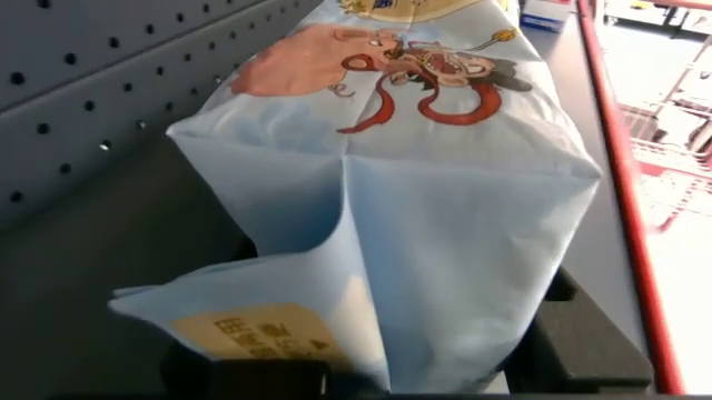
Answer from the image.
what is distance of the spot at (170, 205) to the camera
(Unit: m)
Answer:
approximately 0.205 m
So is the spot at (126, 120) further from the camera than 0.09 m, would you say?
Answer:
yes
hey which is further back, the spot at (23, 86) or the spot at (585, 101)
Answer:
the spot at (585, 101)
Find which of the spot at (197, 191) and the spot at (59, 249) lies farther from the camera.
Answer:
the spot at (197, 191)
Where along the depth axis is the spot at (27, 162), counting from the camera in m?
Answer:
approximately 0.170 m
